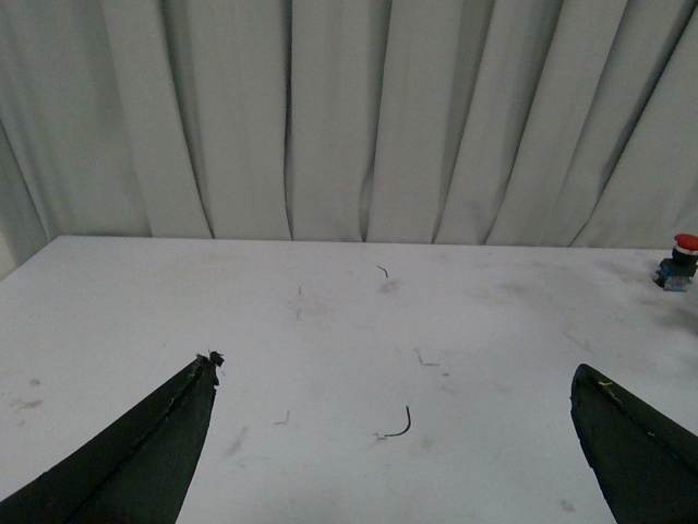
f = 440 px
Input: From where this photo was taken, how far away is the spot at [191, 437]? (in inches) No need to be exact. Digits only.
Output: 3
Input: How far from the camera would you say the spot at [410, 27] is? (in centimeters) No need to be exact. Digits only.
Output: 50
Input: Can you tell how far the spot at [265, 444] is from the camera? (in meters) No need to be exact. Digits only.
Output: 0.37
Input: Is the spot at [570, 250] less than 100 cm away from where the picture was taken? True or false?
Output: True.
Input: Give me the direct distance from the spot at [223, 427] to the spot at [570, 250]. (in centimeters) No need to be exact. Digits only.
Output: 60
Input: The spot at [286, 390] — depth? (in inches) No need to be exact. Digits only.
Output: 17
